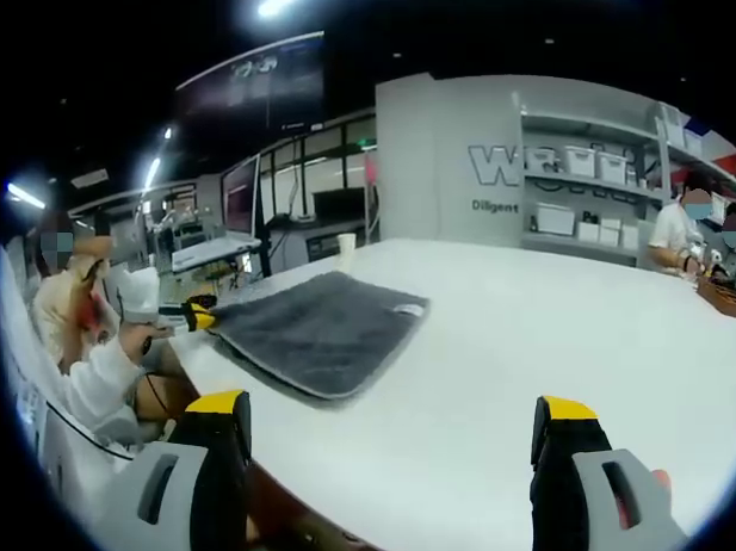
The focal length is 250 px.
> From the camera, how far is the spot at pixel (507, 117)?
around 6.7 ft
> Less than 0.7 ft from the camera: is that where the towel is? If it isn't there, say unknown.
no
> Could you check if the spot at pixel (486, 185) is closer to the camera than 6.4 ft?
no
